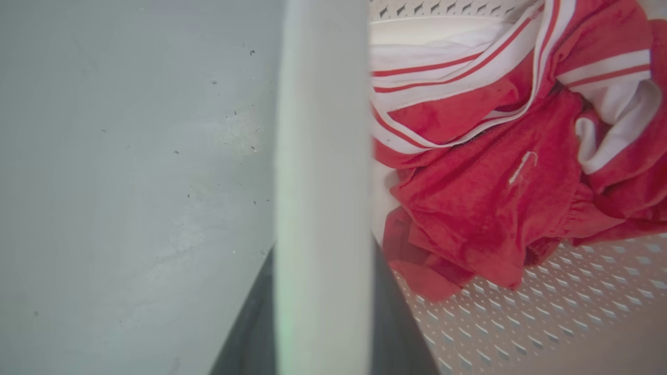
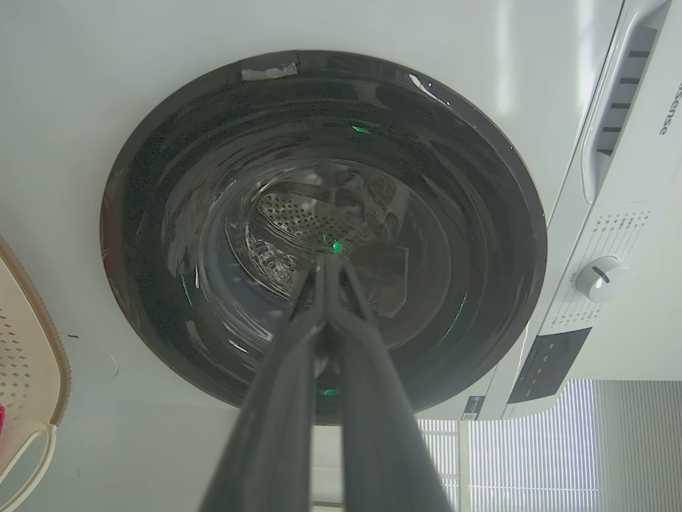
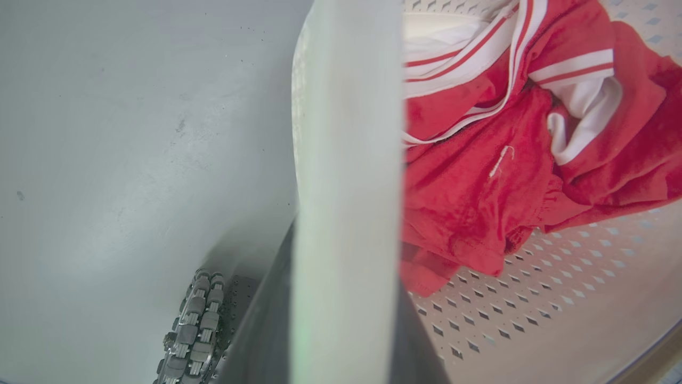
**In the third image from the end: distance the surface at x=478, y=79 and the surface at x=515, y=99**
0.031m

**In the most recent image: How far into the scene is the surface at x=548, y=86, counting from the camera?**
0.191m

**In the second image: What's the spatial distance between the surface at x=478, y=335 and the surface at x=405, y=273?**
0.119m

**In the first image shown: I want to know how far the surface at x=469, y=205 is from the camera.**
0.178m

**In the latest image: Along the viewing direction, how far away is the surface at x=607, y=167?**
0.190m

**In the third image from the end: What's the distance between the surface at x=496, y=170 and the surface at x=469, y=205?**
0.032m

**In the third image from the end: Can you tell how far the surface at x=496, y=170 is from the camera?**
0.179m

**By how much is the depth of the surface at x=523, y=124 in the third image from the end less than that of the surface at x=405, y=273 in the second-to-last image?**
0.293m

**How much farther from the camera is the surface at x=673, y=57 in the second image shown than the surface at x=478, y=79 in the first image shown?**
0.113m

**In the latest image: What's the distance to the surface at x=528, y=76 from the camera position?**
0.198m

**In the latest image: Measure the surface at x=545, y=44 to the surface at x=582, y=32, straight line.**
0.022m

